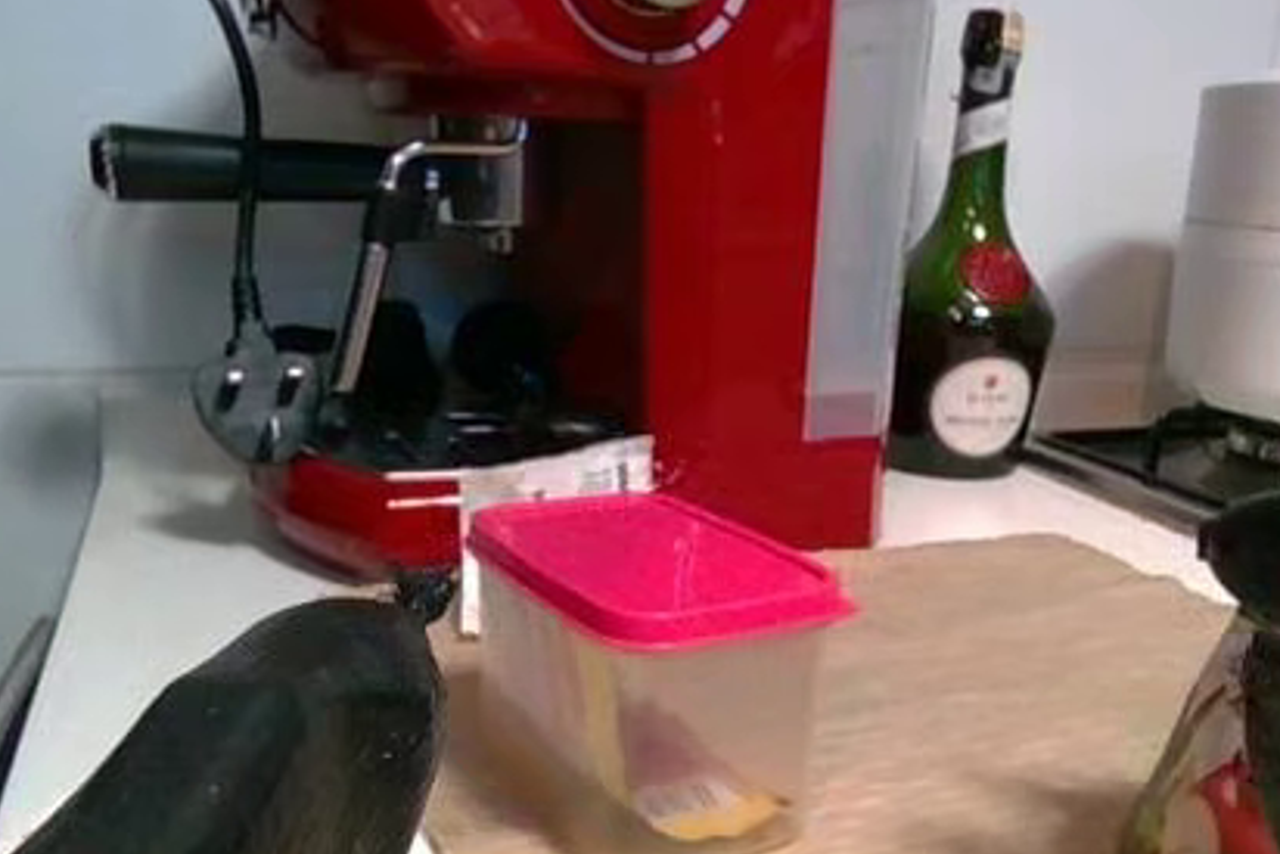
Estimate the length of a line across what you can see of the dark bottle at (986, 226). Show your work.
Actual span ≈ 23.6 cm
Opposite edges: (962, 475), (1008, 14)
Span in pixels = √((1008 - 962)² + (475 - 14)²) = 463 px
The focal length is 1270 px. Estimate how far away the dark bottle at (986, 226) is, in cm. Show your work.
Depth = focal length · actual span / span in pixels = 1270 · 23.6 / 463 = 64.7 cm
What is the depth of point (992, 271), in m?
0.654
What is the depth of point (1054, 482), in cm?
68.4
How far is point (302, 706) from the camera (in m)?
0.074
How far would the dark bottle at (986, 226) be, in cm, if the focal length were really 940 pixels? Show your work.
Depth = focal length · actual span / span in pixels = 940 · 23.6 / 463 = 47.9 cm
